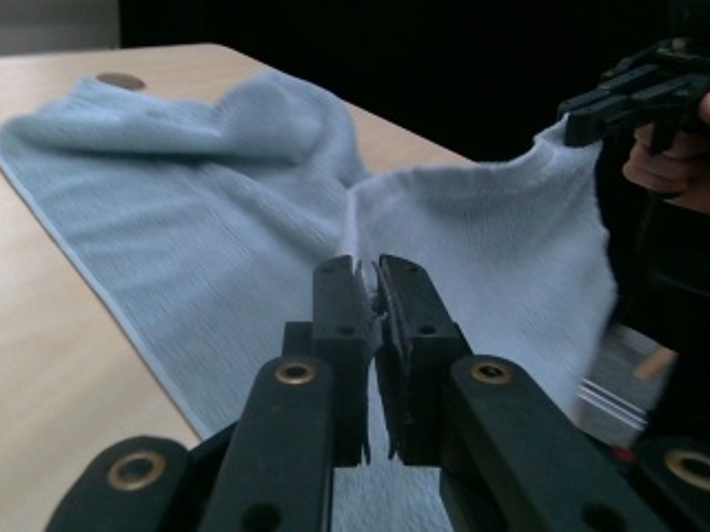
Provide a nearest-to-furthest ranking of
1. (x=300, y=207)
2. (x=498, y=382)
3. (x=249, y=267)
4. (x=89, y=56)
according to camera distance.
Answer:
(x=498, y=382) < (x=249, y=267) < (x=300, y=207) < (x=89, y=56)

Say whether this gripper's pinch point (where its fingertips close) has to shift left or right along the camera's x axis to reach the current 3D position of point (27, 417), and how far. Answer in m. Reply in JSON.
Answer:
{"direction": "left", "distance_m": 0.143}

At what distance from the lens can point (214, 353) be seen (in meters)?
0.256

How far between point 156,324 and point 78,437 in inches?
2.90

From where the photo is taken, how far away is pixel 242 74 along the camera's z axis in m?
0.636

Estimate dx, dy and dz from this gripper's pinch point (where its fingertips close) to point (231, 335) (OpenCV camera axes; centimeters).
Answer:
(-7.2, 3.3, 15.7)

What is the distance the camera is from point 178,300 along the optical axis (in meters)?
0.277

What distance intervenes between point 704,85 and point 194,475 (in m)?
0.357

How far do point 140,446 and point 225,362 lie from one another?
0.202 m

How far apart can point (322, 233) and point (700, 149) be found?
26.3 centimetres

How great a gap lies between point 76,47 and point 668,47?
73.65 inches

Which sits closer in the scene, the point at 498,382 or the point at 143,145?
the point at 498,382

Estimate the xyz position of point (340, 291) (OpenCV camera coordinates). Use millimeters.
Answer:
(-3, 5, 96)

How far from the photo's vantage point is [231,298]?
0.293 metres

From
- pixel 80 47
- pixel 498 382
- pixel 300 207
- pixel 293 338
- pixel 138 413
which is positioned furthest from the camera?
pixel 80 47

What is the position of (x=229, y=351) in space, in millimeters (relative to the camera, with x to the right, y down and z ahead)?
(-69, 47, 261)

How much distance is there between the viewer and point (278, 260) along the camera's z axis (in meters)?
0.335

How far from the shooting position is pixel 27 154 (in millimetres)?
333

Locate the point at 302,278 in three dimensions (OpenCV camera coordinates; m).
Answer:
(-0.036, 0.008, 0.329)

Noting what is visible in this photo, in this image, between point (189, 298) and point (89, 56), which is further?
point (89, 56)

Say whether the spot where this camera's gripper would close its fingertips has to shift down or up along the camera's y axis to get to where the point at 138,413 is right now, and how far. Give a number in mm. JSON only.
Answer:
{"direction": "down", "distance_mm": 62}

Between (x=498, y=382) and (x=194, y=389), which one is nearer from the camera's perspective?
(x=498, y=382)

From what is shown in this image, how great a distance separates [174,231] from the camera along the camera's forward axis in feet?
1.065

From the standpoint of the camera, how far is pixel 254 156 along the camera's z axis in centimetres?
39.4

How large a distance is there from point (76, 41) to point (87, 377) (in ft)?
6.031

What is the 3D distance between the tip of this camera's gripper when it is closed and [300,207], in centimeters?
27.0

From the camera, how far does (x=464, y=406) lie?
2.64 inches
